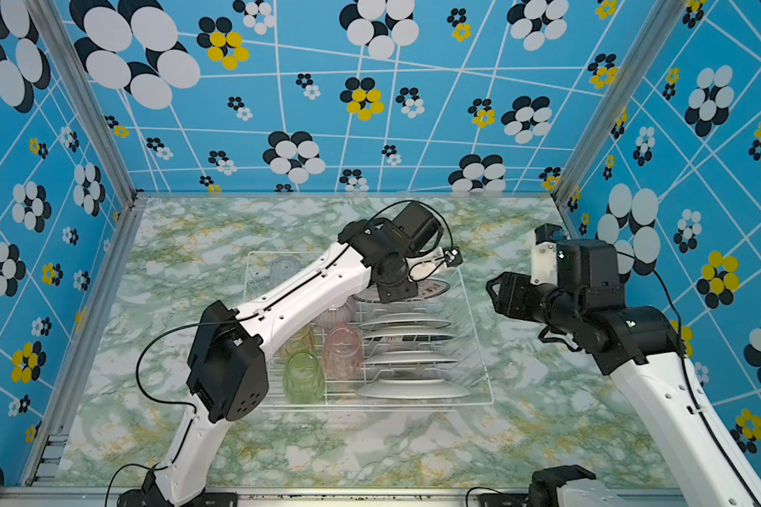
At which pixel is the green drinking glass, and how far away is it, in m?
(302, 387), 0.795 m
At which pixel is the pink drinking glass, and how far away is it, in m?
(337, 356), 0.822 m
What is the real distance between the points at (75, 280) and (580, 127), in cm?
124.5
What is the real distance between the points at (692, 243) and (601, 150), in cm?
34.5
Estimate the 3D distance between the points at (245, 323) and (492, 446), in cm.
58.4
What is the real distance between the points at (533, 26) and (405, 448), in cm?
86.6
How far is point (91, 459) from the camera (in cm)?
81.6
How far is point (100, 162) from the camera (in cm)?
113.3
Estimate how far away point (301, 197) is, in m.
1.244
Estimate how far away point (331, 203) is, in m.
1.207
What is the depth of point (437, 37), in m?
0.935
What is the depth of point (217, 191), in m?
1.269
